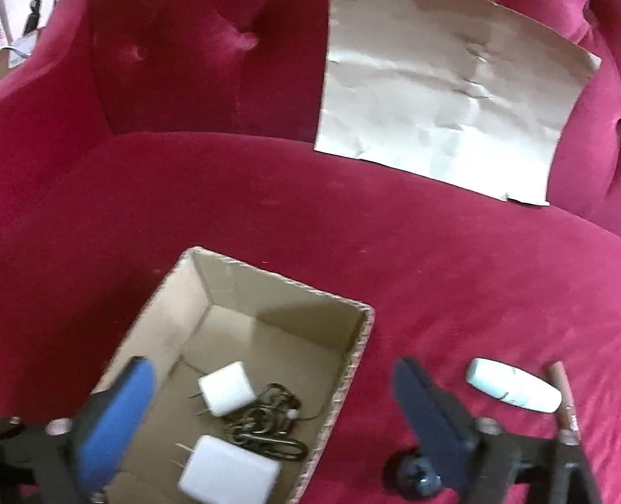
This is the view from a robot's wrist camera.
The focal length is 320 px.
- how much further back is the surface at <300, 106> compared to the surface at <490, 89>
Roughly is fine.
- 9 cm.
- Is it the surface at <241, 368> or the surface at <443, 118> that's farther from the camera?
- The surface at <443, 118>.
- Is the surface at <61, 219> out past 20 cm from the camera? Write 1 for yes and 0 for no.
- 1
